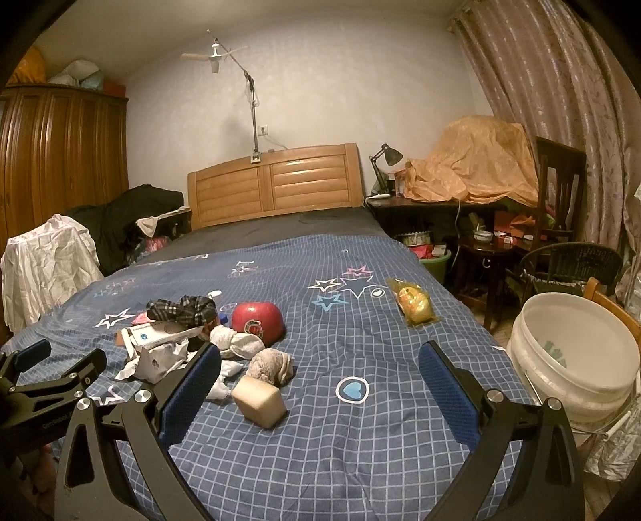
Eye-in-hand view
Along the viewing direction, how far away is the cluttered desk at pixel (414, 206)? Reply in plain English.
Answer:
1.226 metres.
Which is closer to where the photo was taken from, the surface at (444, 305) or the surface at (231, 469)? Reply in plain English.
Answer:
The surface at (231, 469), it seems.
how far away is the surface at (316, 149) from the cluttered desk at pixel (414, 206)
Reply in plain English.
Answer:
Looks like 1.012 metres.
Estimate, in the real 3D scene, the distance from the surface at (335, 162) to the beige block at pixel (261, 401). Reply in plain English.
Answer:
Around 1.908 metres.
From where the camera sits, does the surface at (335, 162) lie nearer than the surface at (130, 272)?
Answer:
No.
